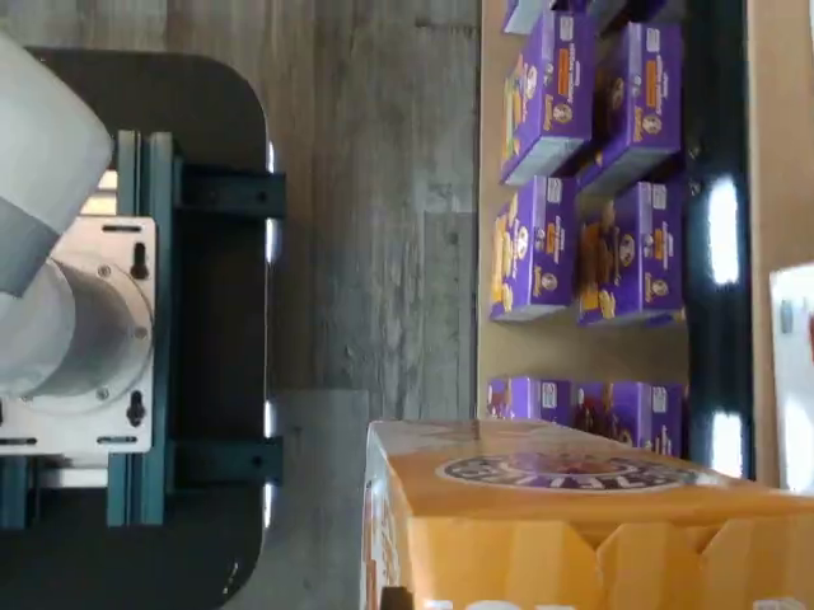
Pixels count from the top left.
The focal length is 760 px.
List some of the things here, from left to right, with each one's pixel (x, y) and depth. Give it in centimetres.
purple box: [520, 397], 82.3 cm
purple box: [534, 244], 80.5 cm
purple box: [548, 90], 82.1 cm
purple box: [593, 249], 95.3 cm
purple box: [637, 106], 82.8 cm
purple box: [645, 416], 80.0 cm
purple box: [645, 234], 81.8 cm
purple box: [670, 318], 89.0 cm

